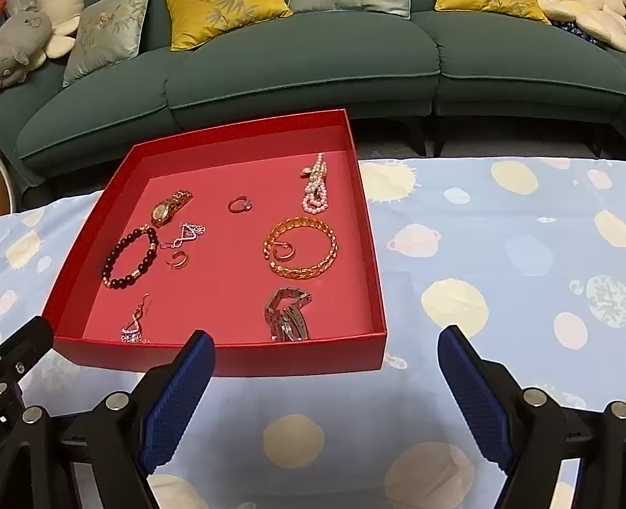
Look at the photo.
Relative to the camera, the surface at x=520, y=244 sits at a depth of 232 millimeters.
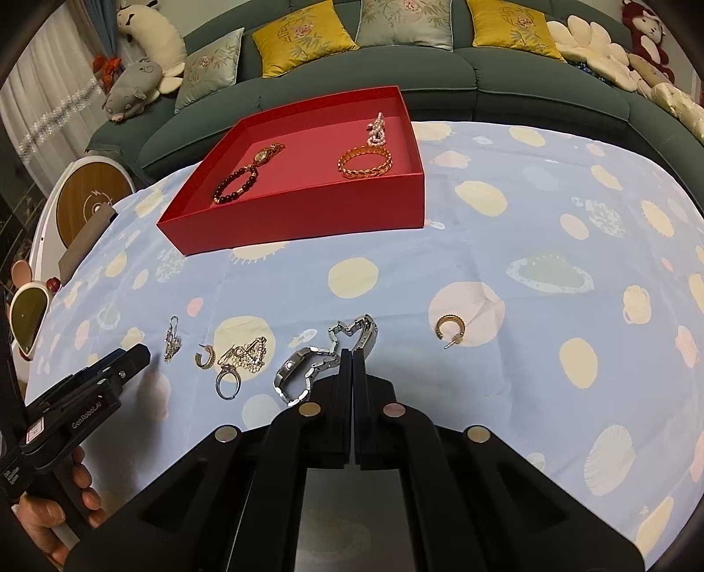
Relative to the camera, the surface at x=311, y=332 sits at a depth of 169 millimeters.
